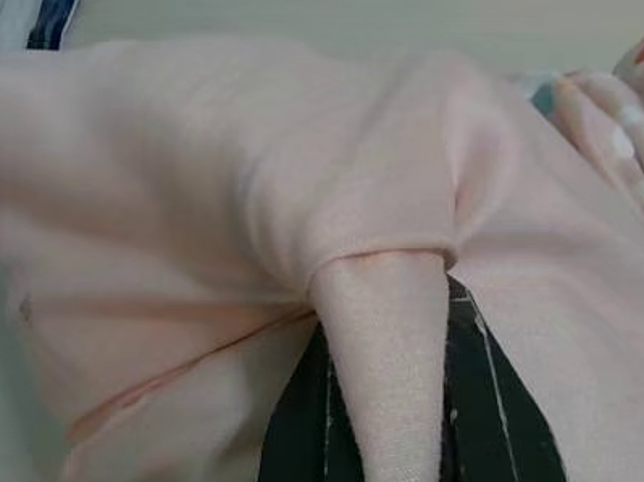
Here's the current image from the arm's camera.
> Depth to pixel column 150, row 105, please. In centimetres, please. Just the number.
13.0
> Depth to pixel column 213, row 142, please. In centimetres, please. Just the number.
11.5
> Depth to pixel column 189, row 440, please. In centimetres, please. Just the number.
11.7
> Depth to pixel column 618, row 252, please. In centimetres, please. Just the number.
13.0
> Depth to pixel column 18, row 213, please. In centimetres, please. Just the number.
15.1
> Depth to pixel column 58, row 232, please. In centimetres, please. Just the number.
14.7
